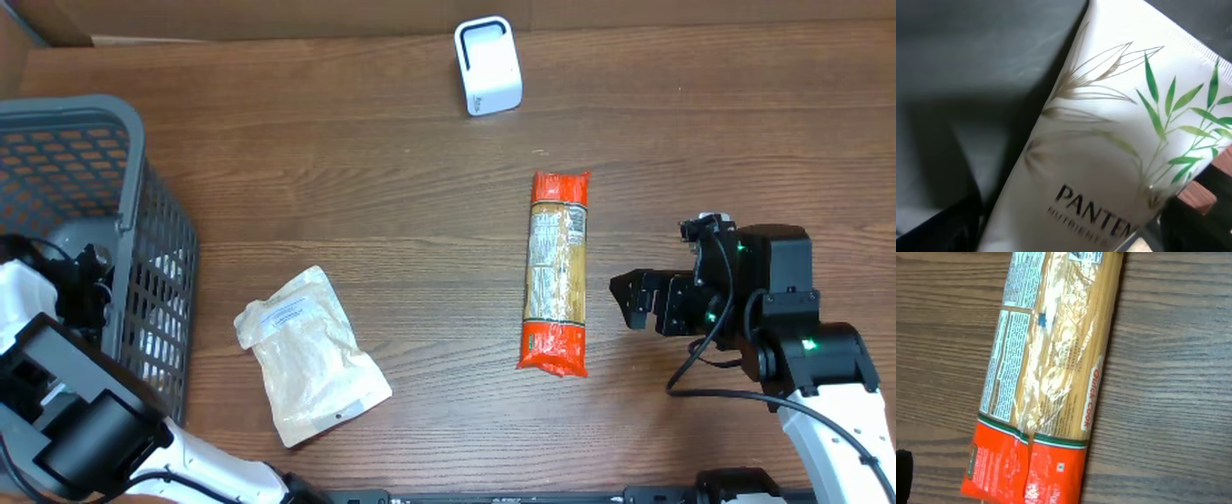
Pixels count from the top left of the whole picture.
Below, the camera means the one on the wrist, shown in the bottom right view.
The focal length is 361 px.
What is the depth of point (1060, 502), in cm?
23.2
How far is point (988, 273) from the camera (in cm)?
31.0
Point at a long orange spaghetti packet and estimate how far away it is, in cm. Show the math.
Location: (1058, 331)
Edges: (998, 323), (1108, 341)
Size in pixels = √((1108 − 998)² + (341 − 323)²) = 111 px
Physical size ≈ 7.9 cm
Depth = focal length × physical size ÷ size in pixels = 361 × 7.9 ÷ 111 = 25.7 cm
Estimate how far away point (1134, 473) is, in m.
0.24
